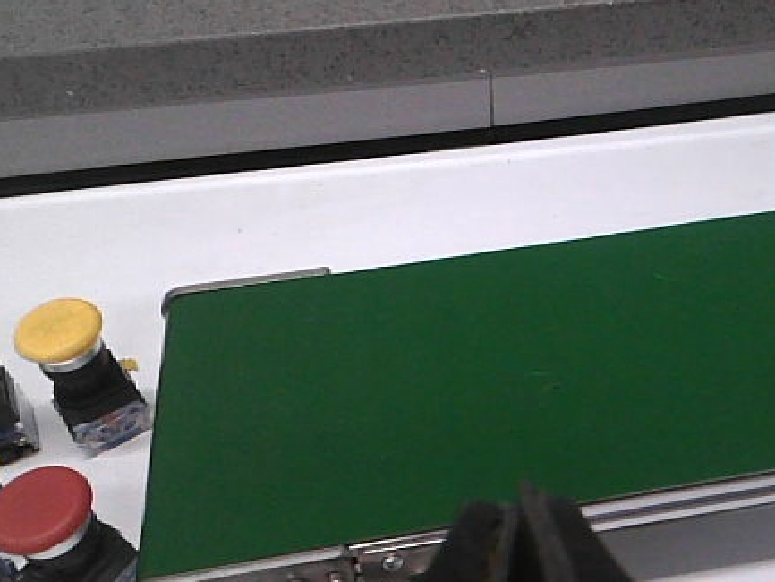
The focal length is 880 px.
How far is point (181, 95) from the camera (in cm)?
55.0
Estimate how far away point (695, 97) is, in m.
0.620
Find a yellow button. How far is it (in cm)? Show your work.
Location: (58, 332)
Opposite edges: (15, 331), (99, 331)
Apparent span = 99 - 15 = 84 px
True span ≈ 3.7 cm
Distance from the camera = focal length × true span / apparent span = 880 × 3.7 / 84 = 38.8 cm
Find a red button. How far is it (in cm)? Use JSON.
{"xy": [42, 507], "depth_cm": 33.8}
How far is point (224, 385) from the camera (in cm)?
38.5
